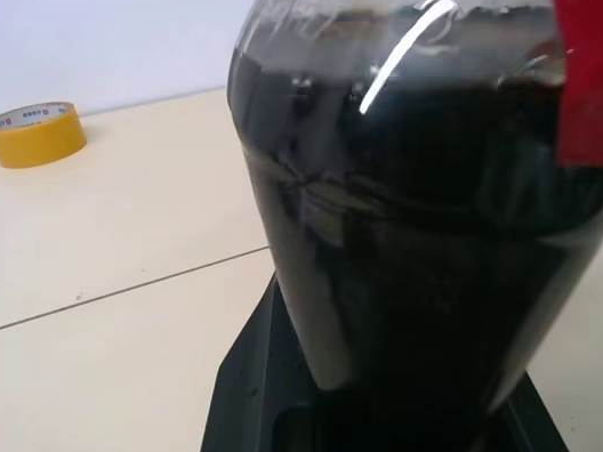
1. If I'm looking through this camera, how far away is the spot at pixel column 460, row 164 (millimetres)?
Approximately 47mm.
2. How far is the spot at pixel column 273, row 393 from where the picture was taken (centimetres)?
Approximately 6.1cm.
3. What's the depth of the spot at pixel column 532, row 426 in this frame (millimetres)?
Approximately 63mm.
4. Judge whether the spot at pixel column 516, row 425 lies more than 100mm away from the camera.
No.
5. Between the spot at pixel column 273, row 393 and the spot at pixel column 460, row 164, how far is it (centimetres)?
Approximately 3.8cm.
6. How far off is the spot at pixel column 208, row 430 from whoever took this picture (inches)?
Approximately 2.4in.
